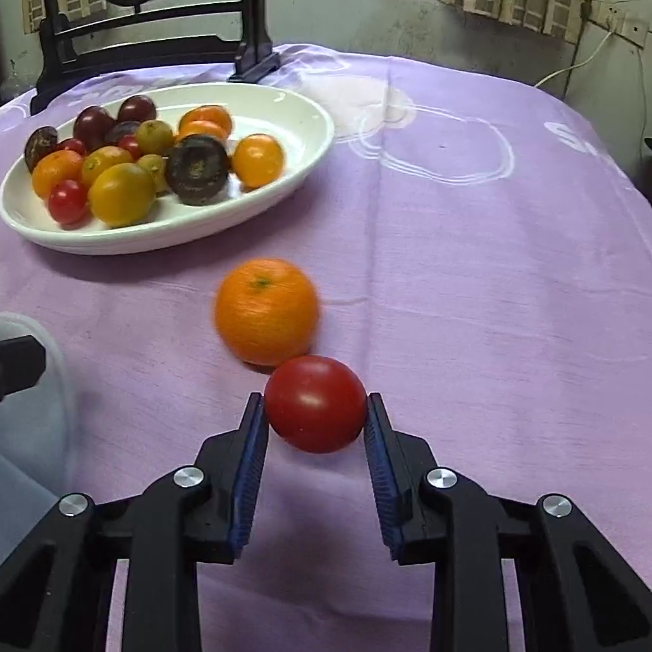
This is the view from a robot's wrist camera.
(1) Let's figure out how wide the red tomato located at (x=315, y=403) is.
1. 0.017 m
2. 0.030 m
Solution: 2
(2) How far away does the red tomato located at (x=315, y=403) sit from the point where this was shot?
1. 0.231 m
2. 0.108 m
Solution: 2
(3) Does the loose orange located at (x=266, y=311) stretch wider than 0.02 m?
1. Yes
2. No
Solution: 1
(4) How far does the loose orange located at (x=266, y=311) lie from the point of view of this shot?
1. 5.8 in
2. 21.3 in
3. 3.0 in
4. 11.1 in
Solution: 1
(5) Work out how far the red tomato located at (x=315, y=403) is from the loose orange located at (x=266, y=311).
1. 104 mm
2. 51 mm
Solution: 2
